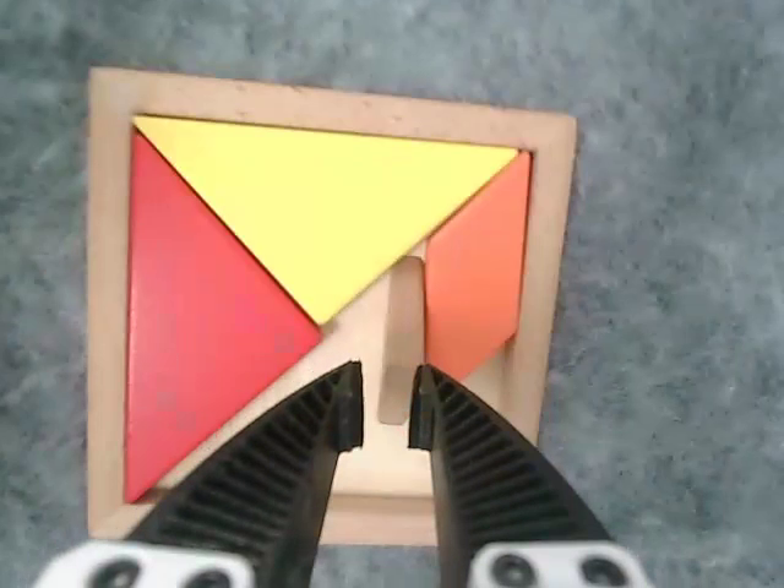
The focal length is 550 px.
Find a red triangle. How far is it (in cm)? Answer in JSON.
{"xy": [216, 330], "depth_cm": 14.3}
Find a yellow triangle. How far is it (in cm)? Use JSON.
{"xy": [327, 207], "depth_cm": 14.0}
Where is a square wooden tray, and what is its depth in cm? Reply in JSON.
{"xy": [382, 493], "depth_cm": 16.0}
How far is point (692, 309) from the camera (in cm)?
16.3
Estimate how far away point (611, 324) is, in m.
0.16
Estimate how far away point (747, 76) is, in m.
0.15
